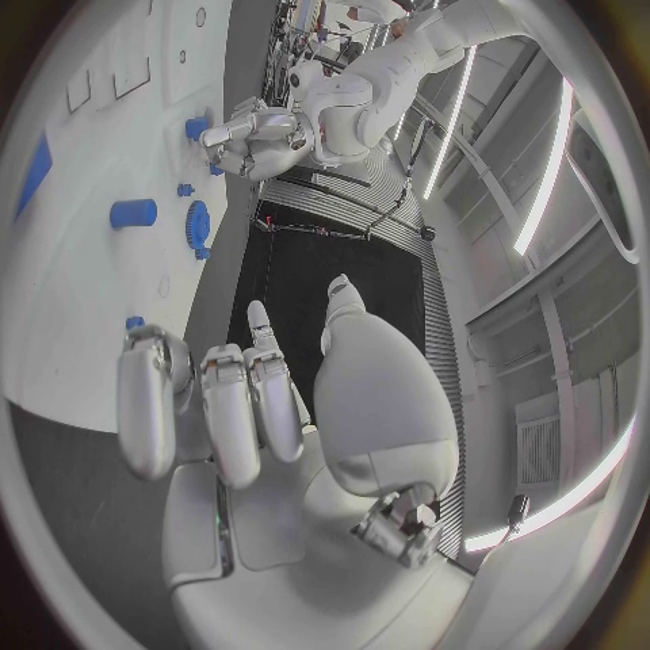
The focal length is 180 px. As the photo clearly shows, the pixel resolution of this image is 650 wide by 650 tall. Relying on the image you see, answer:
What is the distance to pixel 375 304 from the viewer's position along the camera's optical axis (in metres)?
1.137

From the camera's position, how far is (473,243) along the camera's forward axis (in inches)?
86.15

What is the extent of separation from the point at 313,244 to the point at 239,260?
0.585 m

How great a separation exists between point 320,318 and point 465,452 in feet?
5.328

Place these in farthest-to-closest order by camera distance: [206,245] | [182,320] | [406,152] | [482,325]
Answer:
[406,152], [482,325], [206,245], [182,320]

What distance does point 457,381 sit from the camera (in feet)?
4.450

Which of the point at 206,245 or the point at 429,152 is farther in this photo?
the point at 429,152

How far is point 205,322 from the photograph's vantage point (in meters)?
0.346

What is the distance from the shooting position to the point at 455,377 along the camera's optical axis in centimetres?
136.2

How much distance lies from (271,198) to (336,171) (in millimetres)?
556

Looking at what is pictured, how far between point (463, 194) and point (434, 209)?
77.5 cm

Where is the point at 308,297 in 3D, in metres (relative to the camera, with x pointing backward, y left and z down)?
(-0.991, 0.060, -0.123)

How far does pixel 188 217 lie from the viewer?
0.203 meters

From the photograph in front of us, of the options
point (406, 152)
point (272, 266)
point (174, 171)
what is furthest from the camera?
point (406, 152)

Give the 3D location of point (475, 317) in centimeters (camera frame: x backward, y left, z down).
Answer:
(-163.2, -179.9, -7.0)

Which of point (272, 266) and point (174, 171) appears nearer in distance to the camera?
point (174, 171)

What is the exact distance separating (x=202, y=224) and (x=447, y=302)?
209.1cm

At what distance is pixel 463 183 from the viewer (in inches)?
85.64

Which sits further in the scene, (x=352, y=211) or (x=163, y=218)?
(x=352, y=211)

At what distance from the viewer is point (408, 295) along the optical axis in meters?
1.268

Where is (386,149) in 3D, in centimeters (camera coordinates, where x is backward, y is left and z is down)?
(-260.3, -123.1, -256.2)

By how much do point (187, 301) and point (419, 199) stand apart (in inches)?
117.35

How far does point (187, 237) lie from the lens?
0.213 metres
